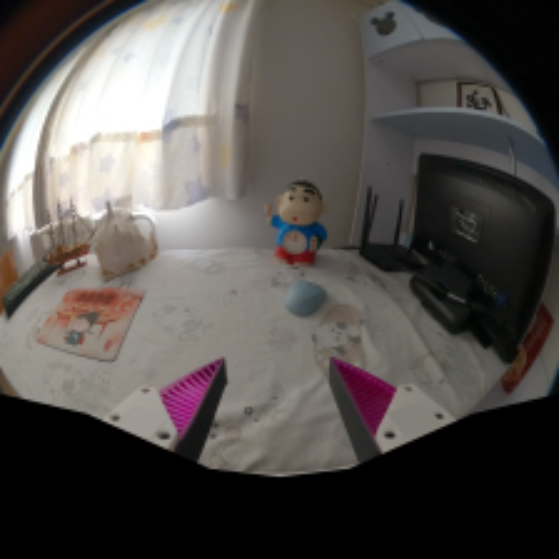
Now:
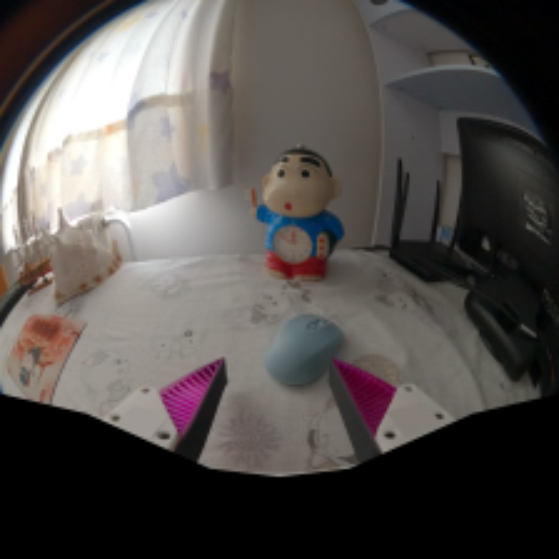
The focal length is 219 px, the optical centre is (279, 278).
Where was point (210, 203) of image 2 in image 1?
[225, 208]
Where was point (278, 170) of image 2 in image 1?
[288, 196]
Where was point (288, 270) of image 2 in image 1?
[290, 258]
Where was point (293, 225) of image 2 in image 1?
[295, 230]
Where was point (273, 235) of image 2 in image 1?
[282, 236]
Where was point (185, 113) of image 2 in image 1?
[210, 133]
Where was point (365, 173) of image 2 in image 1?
[346, 191]
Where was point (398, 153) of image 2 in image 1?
[371, 178]
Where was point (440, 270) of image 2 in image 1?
[396, 263]
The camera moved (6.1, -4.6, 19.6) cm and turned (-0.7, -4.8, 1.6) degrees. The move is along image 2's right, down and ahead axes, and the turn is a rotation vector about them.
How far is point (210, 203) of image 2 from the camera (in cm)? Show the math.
Match in image 1: (225, 208)
Lens distortion: too large to triangulate
Depth ~ 61.8 cm
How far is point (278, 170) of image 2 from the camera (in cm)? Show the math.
Match in image 1: (288, 196)
Lens distortion: too large to triangulate
Depth ~ 29.5 cm
